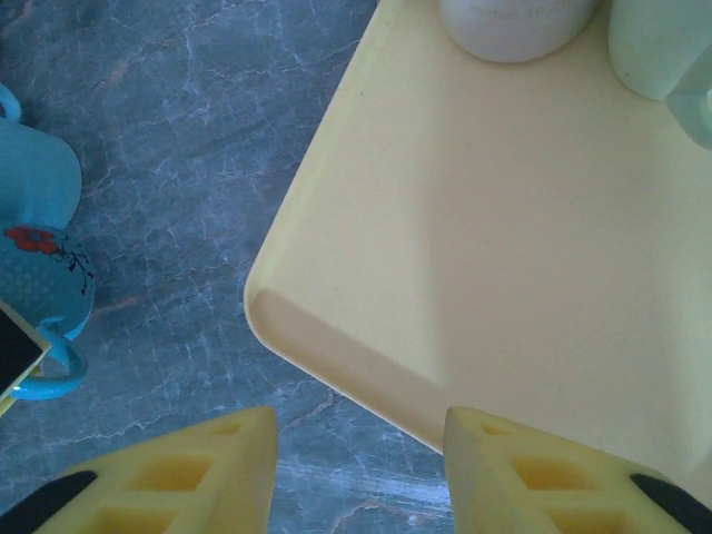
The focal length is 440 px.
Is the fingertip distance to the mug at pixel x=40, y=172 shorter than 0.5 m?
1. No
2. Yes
2
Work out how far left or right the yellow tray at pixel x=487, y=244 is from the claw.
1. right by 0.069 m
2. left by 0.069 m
1
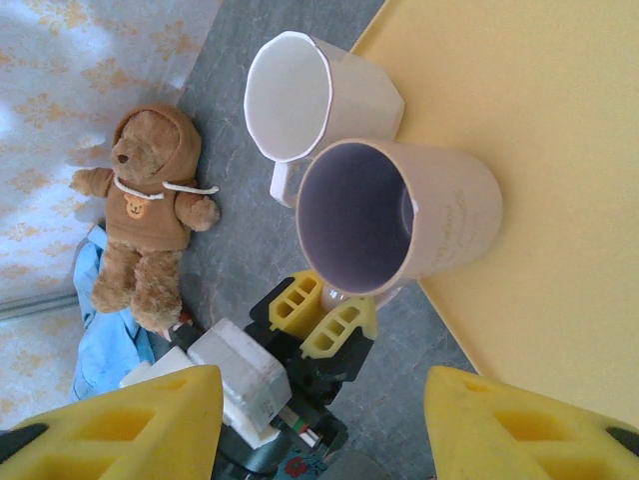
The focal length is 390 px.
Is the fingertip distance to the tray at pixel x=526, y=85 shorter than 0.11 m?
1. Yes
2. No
2
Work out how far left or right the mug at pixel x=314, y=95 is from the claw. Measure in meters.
Left by 0.008 m
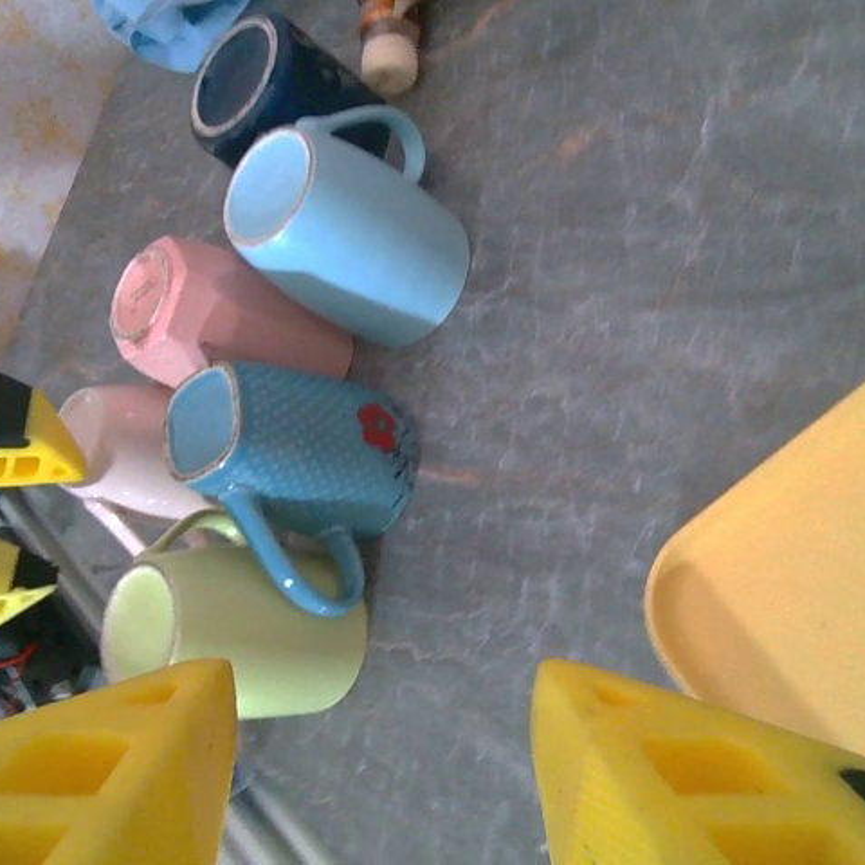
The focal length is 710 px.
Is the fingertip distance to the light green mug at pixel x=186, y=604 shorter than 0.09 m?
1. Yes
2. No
2
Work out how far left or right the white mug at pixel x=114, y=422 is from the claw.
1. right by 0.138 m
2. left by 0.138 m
2
